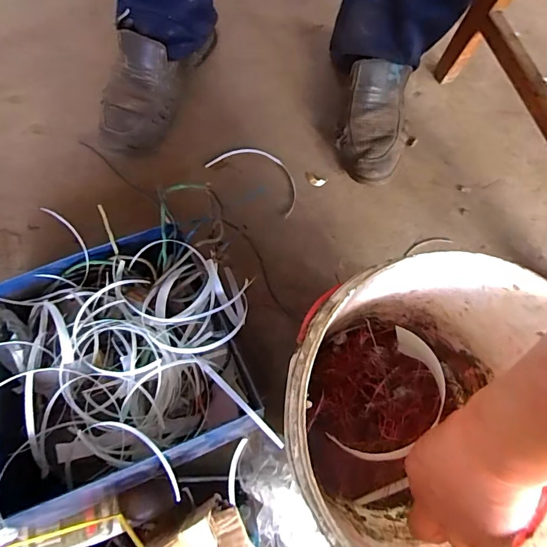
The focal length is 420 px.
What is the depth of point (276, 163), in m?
0.624
